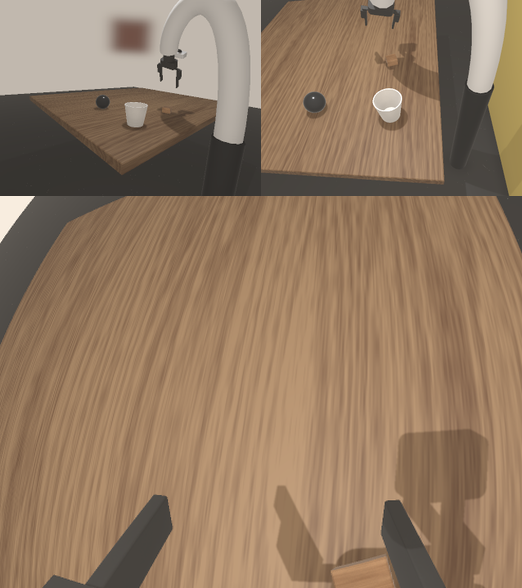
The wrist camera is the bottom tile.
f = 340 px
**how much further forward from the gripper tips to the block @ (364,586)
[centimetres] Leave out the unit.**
5.7

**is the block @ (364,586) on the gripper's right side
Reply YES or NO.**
YES

